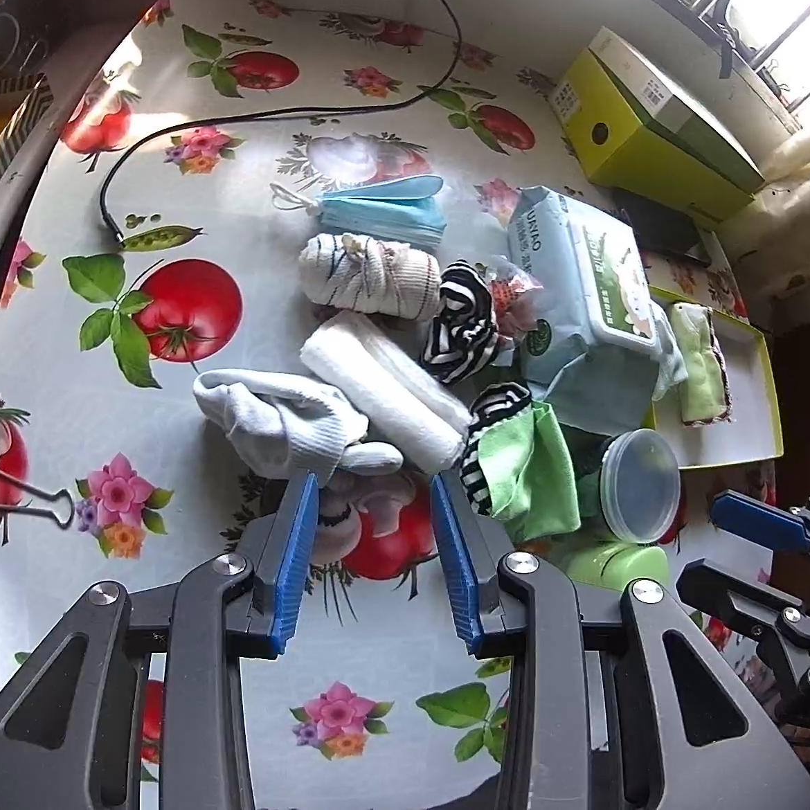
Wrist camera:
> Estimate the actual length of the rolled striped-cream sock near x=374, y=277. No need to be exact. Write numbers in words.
Eight centimetres
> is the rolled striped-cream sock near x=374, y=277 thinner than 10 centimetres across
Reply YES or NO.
YES
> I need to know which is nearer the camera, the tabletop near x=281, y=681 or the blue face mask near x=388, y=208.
The tabletop
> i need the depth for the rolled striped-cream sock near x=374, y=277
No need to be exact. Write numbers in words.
Twenty-three centimetres
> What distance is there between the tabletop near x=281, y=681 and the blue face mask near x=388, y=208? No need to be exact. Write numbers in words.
Twenty-nine centimetres
